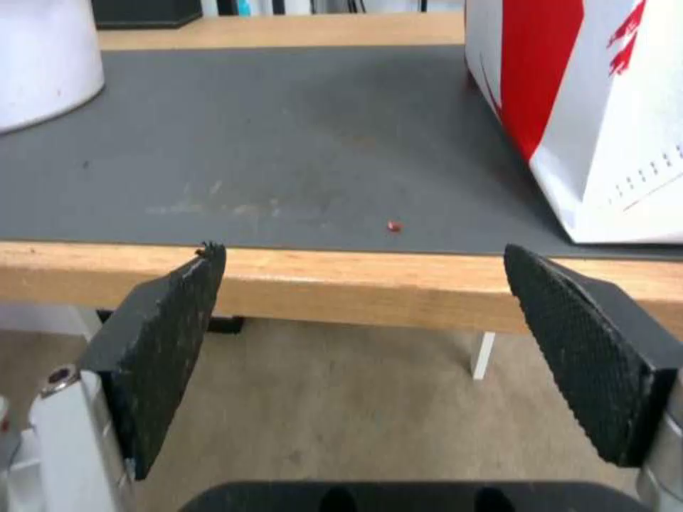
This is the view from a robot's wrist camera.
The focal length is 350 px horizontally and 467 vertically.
Prompt: i need the depth for pixel column 154, row 410
Response: Approximately 83 mm

Prompt: What's nearer the camera in this picture, pixel column 351, row 199 or pixel column 401, row 64?
Response: Pixel column 351, row 199

Prompt: In terms of distance from the camera, does pixel column 333, row 331 exceed pixel column 192, row 159? True or false?
Response: True

Prompt: Which of pixel column 363, row 349 or pixel column 514, row 20 is the shorter distance from the camera?
Response: Pixel column 514, row 20

Prompt: Give an estimate of the distance between pixel column 363, row 349 and pixel column 192, row 159.
Response: Approximately 957 mm

